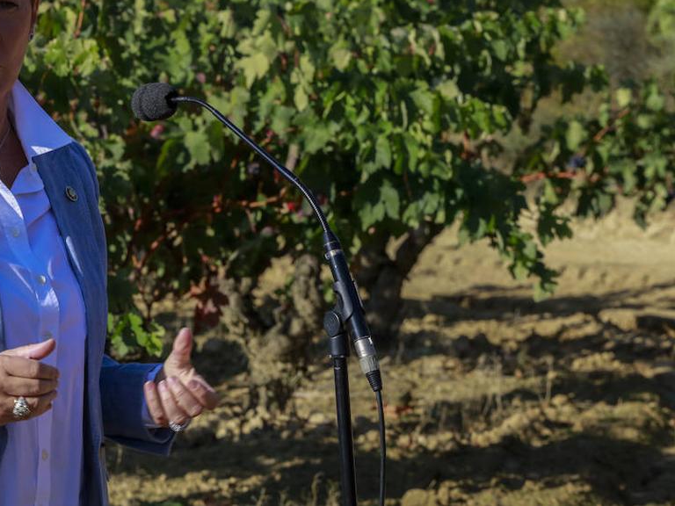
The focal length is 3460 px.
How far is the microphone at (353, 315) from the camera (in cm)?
372.9
